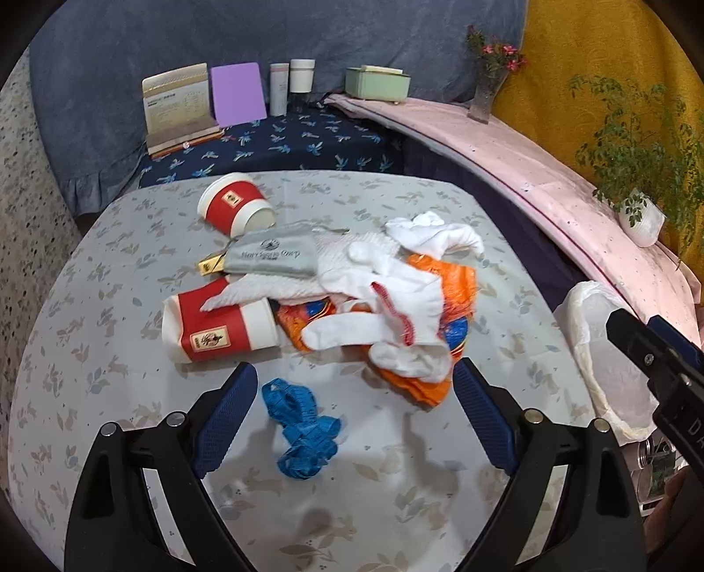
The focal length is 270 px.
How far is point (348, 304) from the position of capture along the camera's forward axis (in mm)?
201

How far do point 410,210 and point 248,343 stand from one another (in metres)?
0.28

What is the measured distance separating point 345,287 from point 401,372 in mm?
83

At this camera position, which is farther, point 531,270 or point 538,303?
point 531,270

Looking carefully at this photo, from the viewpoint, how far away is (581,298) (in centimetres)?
27.2

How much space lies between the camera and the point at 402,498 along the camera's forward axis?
140mm

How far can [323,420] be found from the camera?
0.512ft

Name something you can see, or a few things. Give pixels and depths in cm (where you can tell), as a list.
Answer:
- counter [88, 352]
- white glove [387, 317]: 18.8 cm
- orange wrapper [453, 286]: 25.5 cm
- crumpled blue strip [302, 434]: 14.9 cm
- grey pouch [273, 255]: 21.3 cm
- twisted white cloth [434, 236]: 25.7 cm

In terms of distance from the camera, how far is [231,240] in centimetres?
28.5

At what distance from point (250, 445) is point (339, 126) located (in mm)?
810

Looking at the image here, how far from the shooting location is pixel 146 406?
0.15 meters

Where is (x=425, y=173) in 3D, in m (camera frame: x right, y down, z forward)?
(0.218, -0.340, 0.749)

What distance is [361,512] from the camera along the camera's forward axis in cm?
13.2

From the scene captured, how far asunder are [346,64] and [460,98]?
0.59 meters

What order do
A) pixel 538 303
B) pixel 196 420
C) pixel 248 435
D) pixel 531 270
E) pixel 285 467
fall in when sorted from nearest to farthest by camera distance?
pixel 196 420
pixel 285 467
pixel 248 435
pixel 538 303
pixel 531 270

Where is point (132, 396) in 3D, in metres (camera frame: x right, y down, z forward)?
(-0.182, 0.091, 0.154)

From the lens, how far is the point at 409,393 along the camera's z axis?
193 millimetres

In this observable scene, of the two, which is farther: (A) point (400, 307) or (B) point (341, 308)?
(B) point (341, 308)
